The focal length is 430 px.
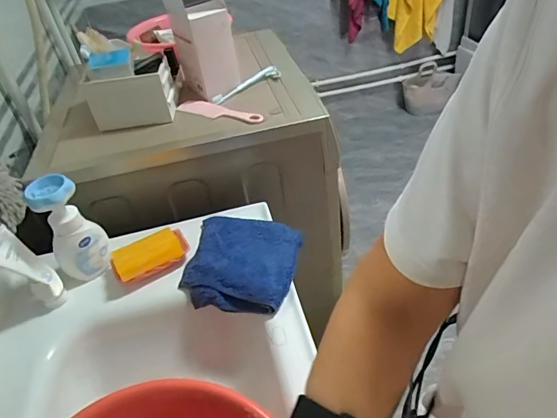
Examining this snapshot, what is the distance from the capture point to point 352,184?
2.299 metres

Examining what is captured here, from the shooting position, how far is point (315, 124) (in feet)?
2.889

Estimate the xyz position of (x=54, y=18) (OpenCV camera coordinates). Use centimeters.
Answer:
(-64.9, -55.2, 123.1)

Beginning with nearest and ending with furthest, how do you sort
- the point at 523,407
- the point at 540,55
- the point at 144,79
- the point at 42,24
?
the point at 540,55 < the point at 523,407 < the point at 144,79 < the point at 42,24

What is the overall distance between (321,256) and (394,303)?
882mm

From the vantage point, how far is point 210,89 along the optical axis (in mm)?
990

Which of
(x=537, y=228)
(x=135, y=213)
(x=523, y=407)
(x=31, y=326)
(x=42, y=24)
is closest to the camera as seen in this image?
(x=537, y=228)

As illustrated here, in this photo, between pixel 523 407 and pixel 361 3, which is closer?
pixel 523 407

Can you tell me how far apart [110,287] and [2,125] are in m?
0.504

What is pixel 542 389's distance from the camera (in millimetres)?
246

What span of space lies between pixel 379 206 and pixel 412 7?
1.104 metres

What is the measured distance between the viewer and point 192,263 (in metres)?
0.740

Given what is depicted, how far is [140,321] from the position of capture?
2.355 feet

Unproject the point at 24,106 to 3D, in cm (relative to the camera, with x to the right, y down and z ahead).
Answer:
(-60.0, -24.2, 101.7)

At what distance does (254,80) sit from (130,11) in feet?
3.851

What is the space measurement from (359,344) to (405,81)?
2.589 metres

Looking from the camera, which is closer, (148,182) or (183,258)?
(183,258)

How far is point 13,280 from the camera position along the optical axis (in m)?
0.747

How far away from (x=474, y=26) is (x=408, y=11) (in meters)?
0.461

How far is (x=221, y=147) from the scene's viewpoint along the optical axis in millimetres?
860

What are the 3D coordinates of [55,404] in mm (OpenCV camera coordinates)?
(-328, 287, 655)

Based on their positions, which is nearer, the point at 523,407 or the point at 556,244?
the point at 556,244

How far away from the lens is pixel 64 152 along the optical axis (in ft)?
2.741
